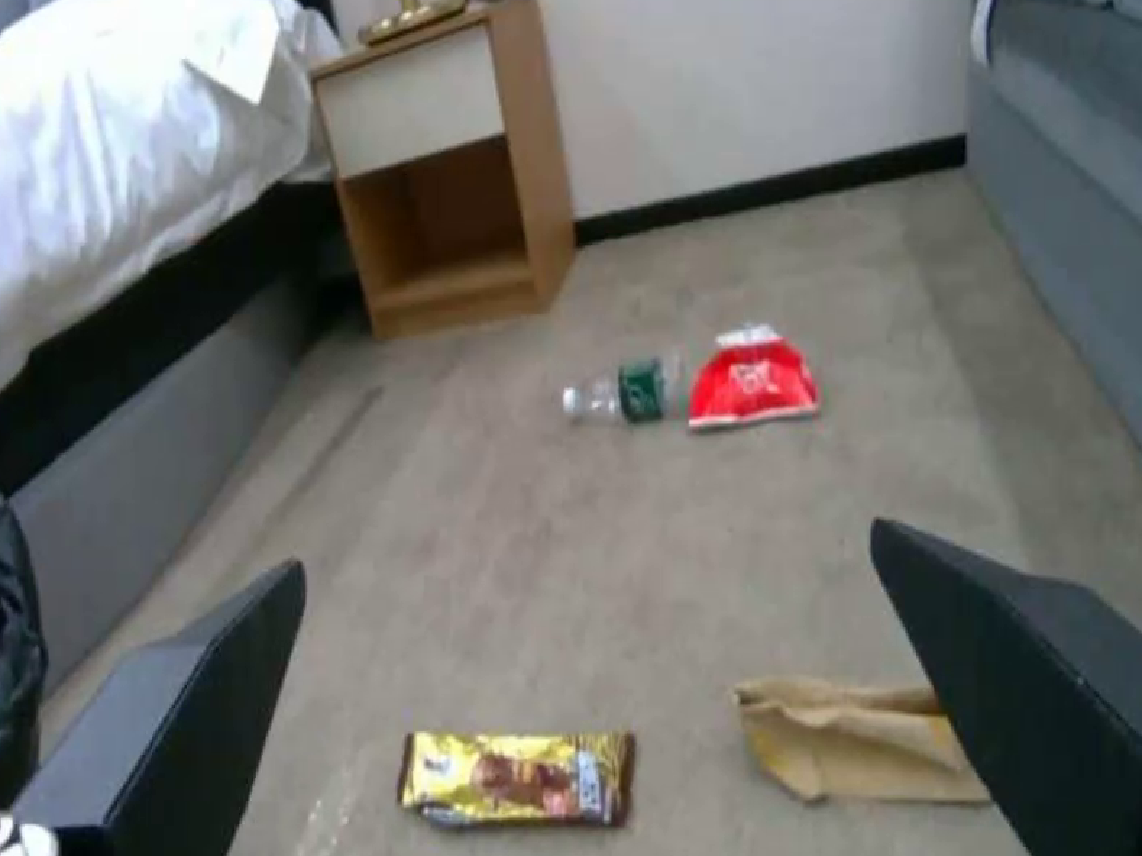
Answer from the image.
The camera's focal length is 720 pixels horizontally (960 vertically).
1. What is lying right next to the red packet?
A clear plastic bottle is lying next to the red packet.
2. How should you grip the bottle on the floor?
Gently around its middle, without crushing it.
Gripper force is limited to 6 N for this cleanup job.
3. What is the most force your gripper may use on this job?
My gripper may use at most 6 N.
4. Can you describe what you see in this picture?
I see a bedroom floor with a plastic bottle, a red packet, a yellow and brown wrapper and a crumpled brown paper item, with a bed and a wooden nightstand behind them.
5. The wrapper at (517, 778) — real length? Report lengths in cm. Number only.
20.3
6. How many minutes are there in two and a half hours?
150 minutes
